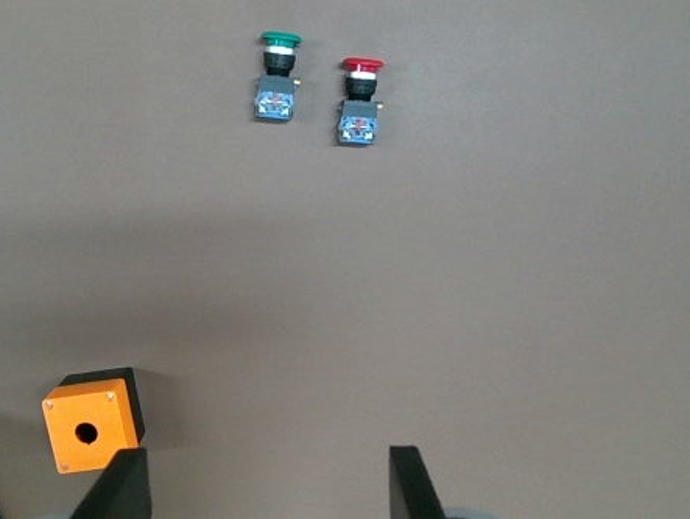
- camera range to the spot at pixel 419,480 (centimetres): 13.3
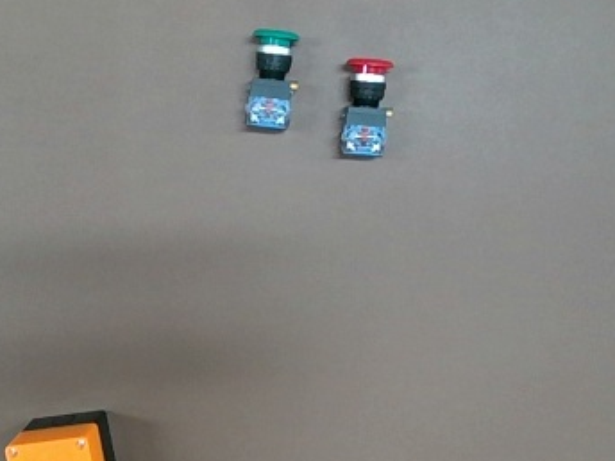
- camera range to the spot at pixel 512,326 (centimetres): 62.4
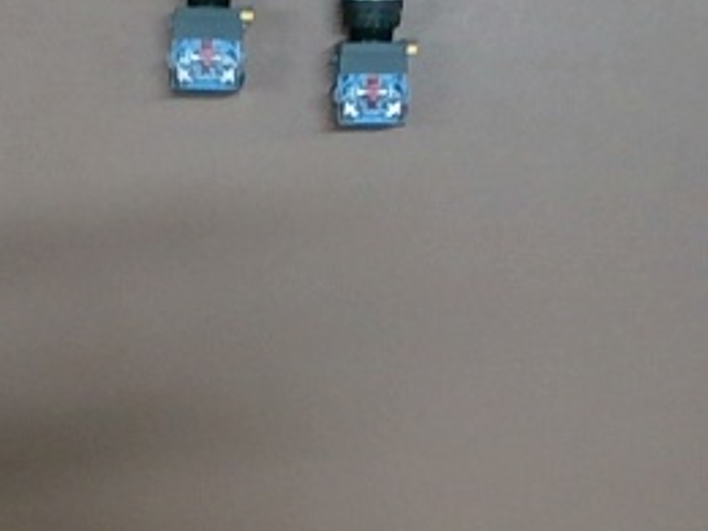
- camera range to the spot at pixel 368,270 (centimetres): 55.8
